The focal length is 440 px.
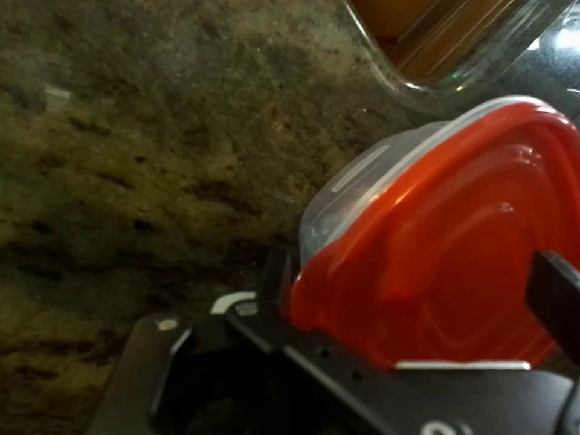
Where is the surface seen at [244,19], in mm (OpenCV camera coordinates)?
(-21, -92, 208)

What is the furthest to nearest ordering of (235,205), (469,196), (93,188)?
(235,205)
(93,188)
(469,196)

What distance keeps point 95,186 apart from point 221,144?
0.06 metres

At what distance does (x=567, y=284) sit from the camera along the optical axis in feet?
0.42

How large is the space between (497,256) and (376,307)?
72 mm

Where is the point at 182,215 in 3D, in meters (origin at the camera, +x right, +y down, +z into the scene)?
(-0.054, -0.001, 0.230)

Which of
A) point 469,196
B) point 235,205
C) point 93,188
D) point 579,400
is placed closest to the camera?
point 579,400

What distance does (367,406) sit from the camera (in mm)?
73

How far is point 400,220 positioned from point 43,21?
0.522 feet

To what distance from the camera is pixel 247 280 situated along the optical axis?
0.26 metres

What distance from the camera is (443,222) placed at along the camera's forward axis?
0.18 metres

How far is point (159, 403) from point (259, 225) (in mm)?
168

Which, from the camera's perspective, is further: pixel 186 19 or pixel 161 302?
pixel 161 302

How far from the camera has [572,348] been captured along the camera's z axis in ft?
0.41

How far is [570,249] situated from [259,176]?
6.56 inches

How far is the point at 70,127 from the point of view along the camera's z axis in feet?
0.65

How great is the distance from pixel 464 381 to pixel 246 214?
170 millimetres

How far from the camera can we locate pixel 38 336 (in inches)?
8.83

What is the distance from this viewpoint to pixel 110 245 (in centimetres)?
22.2

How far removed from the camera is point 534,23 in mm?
280

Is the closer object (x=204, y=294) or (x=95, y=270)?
(x=95, y=270)

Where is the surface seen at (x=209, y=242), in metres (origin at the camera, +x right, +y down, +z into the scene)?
(-0.043, 0.013, 0.241)

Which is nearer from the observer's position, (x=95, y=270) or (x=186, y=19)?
(x=186, y=19)
